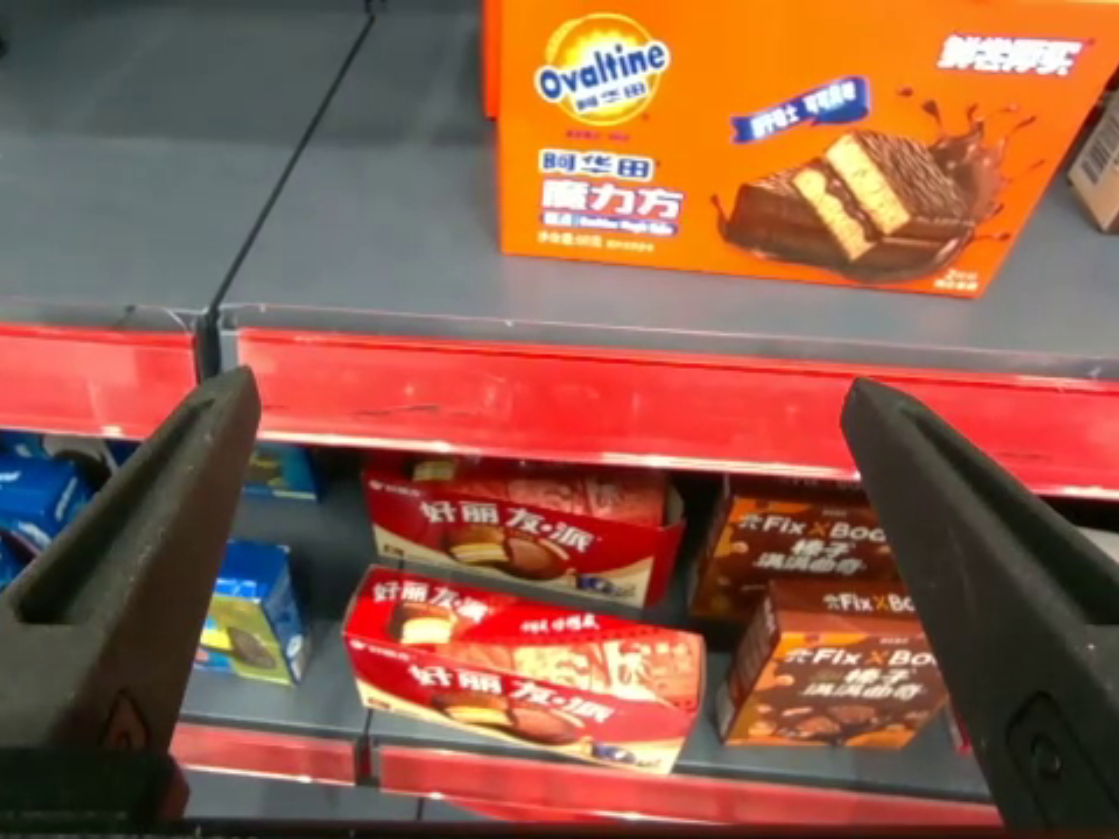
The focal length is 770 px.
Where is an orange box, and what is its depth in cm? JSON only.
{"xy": [810, 140], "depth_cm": 23.1}
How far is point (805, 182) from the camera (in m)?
0.241
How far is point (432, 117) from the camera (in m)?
0.364
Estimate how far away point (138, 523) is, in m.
0.088
